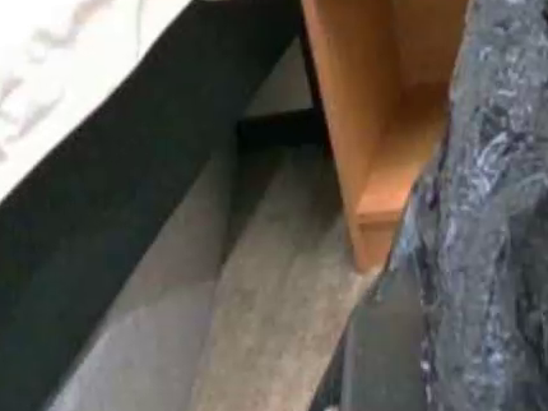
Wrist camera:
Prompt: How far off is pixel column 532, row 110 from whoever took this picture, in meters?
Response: Maybe 0.104 meters.

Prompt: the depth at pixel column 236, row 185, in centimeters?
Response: Pixel column 236, row 185 sits about 111.0 centimeters away.

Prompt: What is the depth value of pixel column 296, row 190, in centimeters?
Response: Close to 102.9 centimeters.

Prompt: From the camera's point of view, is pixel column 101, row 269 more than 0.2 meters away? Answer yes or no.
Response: Yes

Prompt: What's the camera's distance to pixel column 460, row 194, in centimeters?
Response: Approximately 10.3 centimeters.

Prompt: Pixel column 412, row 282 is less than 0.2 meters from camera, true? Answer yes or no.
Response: Yes

